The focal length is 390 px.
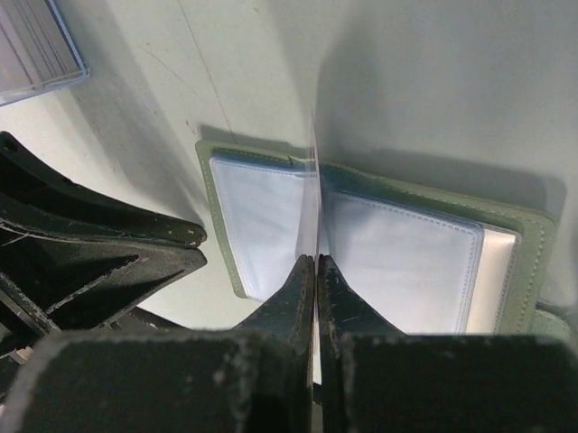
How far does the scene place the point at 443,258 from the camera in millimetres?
135

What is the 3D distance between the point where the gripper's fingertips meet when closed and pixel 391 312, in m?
0.045

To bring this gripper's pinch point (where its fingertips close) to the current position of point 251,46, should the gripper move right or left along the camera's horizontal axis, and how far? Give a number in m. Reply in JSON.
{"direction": "left", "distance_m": 0.025}

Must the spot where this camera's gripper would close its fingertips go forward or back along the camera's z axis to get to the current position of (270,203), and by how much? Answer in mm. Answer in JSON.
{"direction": "forward", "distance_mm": 33}

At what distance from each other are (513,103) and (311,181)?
0.080m

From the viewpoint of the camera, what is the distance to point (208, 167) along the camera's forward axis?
0.205 metres

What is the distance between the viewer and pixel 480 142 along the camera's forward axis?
0.376 ft

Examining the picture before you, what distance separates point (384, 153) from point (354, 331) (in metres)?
0.079

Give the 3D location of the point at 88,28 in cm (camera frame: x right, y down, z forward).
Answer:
(-10.7, -10.0, 21.4)

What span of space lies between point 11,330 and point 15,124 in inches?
9.25

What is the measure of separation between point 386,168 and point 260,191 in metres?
0.063

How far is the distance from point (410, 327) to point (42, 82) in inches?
9.12

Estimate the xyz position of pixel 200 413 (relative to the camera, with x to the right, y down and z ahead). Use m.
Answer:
(-0.007, 0.016, 0.031)

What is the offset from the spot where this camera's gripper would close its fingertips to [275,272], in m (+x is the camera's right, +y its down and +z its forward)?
(-0.018, 0.012, 0.060)

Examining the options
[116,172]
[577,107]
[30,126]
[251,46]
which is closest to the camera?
[577,107]

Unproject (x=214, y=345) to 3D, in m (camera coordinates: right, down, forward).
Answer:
(-0.006, 0.011, 0.034)

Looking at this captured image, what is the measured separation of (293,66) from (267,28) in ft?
0.053

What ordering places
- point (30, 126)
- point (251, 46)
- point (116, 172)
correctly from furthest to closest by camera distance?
point (30, 126)
point (116, 172)
point (251, 46)

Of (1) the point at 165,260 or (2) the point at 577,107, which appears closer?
(2) the point at 577,107

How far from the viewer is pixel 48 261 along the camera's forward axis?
0.662ft

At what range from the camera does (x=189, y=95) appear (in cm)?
19.0

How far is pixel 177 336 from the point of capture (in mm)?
35

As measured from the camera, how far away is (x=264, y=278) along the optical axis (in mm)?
218

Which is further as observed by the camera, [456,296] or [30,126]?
[30,126]

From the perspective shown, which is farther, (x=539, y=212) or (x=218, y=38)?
(x=218, y=38)

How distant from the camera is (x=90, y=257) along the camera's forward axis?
206mm

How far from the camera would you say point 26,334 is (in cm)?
20.3
